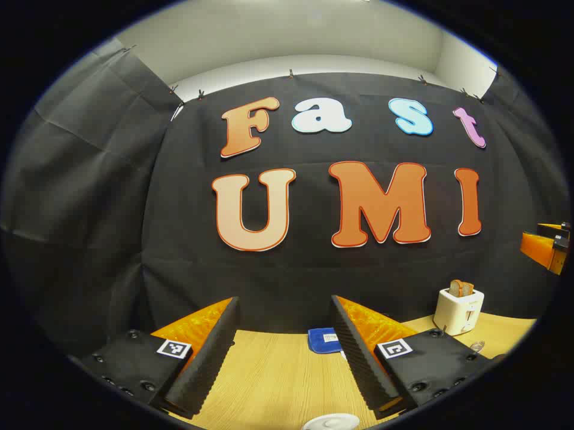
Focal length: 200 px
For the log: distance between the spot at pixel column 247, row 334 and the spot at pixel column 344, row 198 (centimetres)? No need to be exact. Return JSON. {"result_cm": 69}
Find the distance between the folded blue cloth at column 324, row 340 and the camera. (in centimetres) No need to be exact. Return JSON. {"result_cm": 52}
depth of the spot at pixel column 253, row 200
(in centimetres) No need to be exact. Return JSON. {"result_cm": 66}
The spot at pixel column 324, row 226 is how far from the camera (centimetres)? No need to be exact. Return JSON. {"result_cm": 61}
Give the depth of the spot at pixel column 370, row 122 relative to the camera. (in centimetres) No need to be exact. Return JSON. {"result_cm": 63}
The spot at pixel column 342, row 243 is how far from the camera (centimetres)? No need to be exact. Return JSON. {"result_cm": 59}
